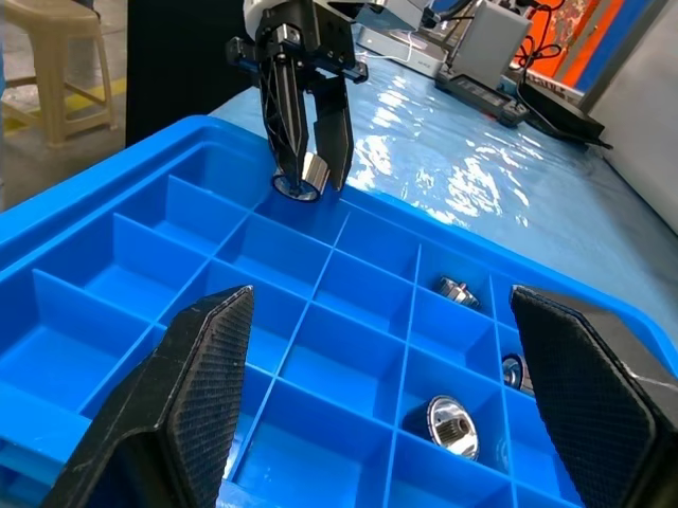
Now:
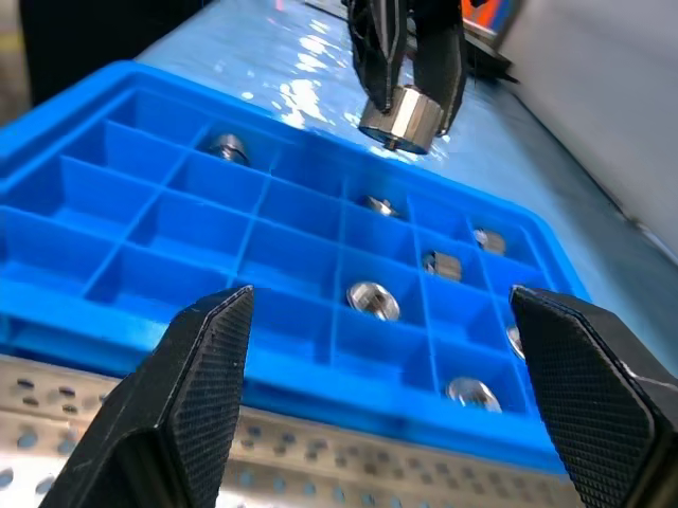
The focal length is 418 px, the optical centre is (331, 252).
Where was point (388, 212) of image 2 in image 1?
[466, 300]
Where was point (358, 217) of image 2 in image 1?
[431, 306]
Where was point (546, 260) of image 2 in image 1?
hidden
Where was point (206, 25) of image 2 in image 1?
hidden
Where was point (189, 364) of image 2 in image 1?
on the gripper
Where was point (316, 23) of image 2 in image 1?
[397, 79]
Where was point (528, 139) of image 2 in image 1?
[621, 211]
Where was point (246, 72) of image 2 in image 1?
hidden
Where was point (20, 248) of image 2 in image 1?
[49, 317]
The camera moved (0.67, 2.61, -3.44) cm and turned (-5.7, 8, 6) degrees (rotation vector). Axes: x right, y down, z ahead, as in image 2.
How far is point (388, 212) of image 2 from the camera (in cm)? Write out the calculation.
Same point in image 1: (466, 300)
Lens distortion: small
With the camera's turn undone = (466, 300) rotated by (5.7, -8, -6) degrees = (405, 246)
Parallax in y = 246 - 212 = 34 px
Pixels from centre = 246 - 252 = -6 px
Depth = (focal length * move down - pixels from centre * move ahead) / parallax = (418 * 2.61 - (-6) * (-3.44)) / 34 = (1090.98 - 20.64) / 34 = 1070.34 / 34 = 31.5 cm
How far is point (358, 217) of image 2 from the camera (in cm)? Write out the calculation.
Same point in image 1: (431, 306)
Lens distortion: small
With the camera's turn undone = (431, 306) rotated by (5.7, -8, -6) degrees = (373, 256)
Parallax in y = 256 - 217 = 39 px
Pixels from centre = 256 - 252 = 4 px
Depth = (focal length * move down - pixels from centre * move ahead) / parallax = (418 * 2.61 - 4 * (-3.44)) / 39 = (1090.98 - (-13.76)) / 39 = 1104.74 / 39 = 28.3 cm
